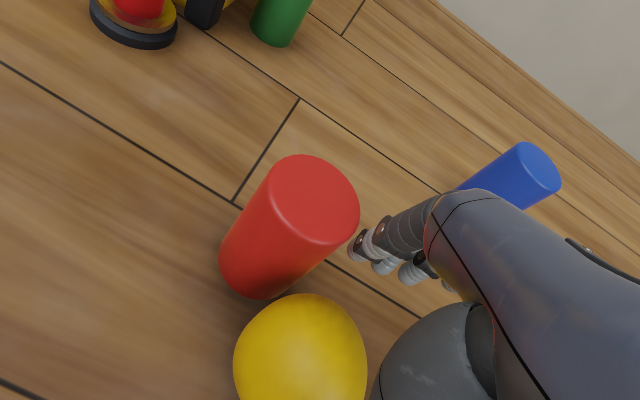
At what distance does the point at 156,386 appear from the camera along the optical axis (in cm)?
19.0

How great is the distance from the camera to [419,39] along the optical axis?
21.65 inches

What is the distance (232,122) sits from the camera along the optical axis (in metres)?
0.301

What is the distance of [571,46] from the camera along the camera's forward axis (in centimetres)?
154.2

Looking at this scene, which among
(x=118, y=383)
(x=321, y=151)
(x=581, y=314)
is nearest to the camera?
(x=581, y=314)

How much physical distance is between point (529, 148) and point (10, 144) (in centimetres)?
37.2

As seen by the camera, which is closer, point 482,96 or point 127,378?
point 127,378

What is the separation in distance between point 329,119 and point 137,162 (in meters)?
0.177

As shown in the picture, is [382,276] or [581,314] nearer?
[581,314]

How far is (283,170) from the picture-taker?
0.608ft

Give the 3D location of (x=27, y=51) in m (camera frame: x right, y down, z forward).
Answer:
(-0.188, -0.095, 0.248)

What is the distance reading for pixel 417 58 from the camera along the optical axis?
1.691 ft

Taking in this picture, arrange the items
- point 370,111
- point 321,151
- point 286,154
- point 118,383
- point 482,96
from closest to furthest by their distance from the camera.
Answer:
point 118,383 → point 286,154 → point 321,151 → point 370,111 → point 482,96

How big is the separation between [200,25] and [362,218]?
216 mm

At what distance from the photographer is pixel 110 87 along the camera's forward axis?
0.866 feet

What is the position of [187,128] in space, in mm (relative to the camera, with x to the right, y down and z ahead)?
(-95, -51, 277)

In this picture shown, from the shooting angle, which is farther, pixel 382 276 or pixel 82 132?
pixel 382 276

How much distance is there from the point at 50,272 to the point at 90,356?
47 mm

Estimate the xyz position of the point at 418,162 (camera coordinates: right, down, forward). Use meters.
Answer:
(0.100, -0.038, 0.394)

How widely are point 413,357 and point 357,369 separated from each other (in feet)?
0.291

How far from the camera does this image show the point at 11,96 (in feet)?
0.748

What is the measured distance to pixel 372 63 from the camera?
45.1 centimetres

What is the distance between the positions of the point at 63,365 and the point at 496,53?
736mm
